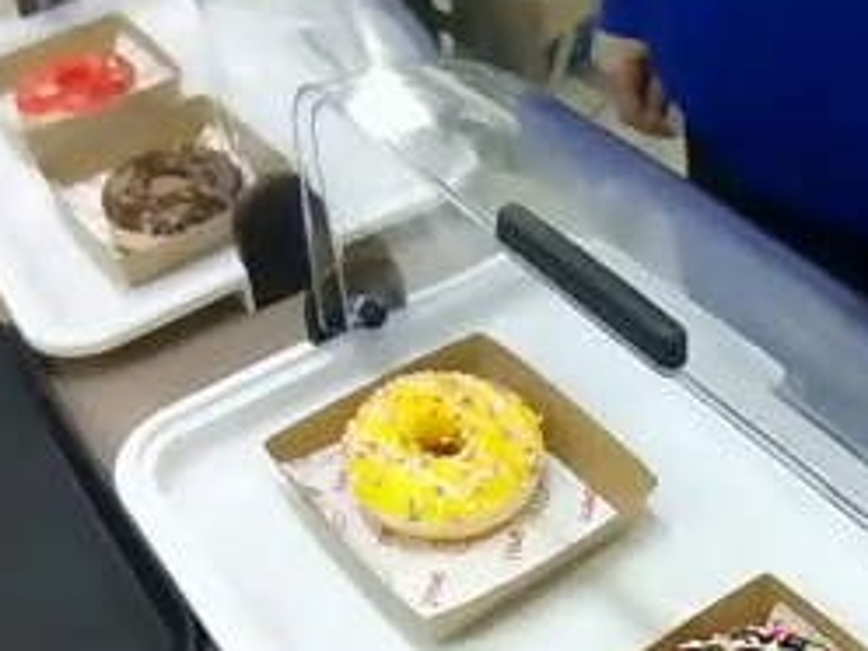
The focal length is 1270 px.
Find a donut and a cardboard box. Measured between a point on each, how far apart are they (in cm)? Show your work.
Donut: pixel (446, 449), depth ≈ 60.3 cm
Cardboard box: pixel (439, 582), depth ≈ 55.6 cm
Difference across the image ≈ 5.7 cm
Depth difference = 60.3 - 55.6 = 4.7 cm
Total distance = √(difference across the image² + depth difference²) = √(5.7² + 4.7²) = 7.4 cm
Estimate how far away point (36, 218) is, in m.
0.781
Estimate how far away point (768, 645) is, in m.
0.491
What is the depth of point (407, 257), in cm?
71.4
